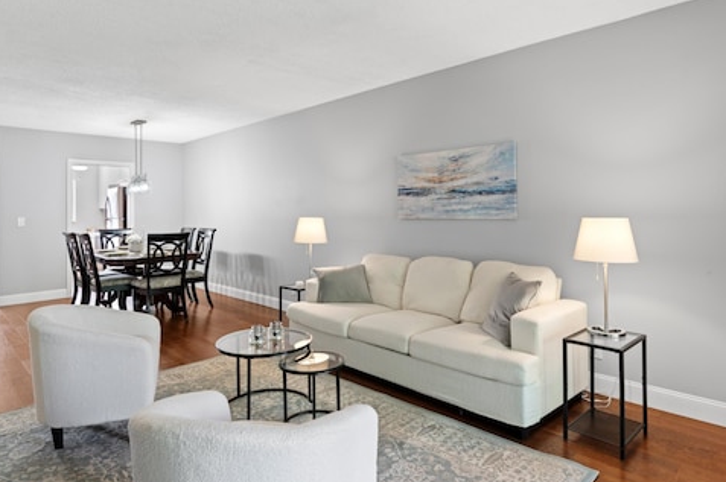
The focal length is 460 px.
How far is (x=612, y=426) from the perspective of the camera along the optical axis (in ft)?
8.98

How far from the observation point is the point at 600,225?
2698 mm

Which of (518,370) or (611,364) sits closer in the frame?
(518,370)

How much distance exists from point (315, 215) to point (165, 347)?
2.13 metres

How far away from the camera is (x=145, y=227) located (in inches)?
299

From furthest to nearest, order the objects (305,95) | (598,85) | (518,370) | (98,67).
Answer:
(305,95) > (98,67) > (598,85) > (518,370)

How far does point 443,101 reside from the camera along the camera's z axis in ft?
13.3

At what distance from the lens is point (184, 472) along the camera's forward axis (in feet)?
3.95

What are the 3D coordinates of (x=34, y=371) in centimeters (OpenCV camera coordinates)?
(-175, 69, 247)

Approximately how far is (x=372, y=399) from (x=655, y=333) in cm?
187

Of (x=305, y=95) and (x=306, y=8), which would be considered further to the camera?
(x=305, y=95)

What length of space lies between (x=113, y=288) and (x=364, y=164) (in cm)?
323

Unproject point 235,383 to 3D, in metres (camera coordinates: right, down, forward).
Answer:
(-0.94, 1.05, 3.44)

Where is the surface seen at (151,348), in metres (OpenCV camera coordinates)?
(-1.18, 0.60, 2.59)

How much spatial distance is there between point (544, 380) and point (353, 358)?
138 centimetres

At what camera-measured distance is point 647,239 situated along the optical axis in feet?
9.76

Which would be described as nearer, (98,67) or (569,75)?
(569,75)

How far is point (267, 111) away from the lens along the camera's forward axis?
18.5 feet

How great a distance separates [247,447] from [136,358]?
1.66m

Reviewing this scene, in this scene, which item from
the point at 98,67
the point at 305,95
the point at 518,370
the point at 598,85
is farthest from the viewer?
the point at 305,95

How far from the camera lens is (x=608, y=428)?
2.72 m

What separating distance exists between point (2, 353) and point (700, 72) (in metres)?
5.85

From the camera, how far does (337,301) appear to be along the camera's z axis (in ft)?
13.3
